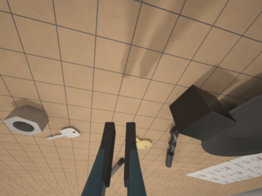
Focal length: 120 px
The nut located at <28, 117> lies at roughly thirteen centimetres from the camera.
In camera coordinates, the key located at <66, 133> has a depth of seventeen centimetres.
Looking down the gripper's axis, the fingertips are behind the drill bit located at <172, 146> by four centimetres.
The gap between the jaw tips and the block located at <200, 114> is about seven centimetres.
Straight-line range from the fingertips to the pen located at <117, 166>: nineteen centimetres.
